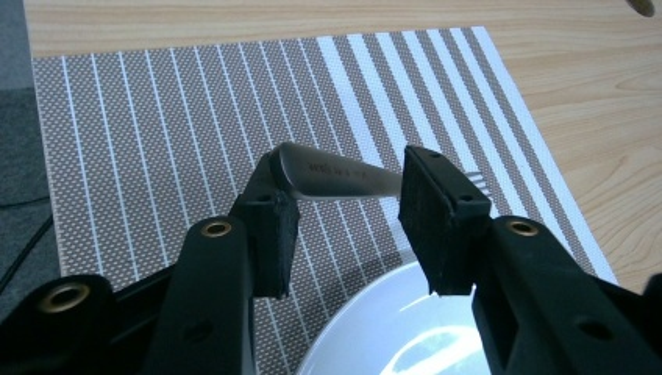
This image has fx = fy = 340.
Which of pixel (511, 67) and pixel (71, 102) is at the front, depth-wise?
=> pixel (71, 102)
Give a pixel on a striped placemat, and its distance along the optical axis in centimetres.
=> (155, 117), 18 cm
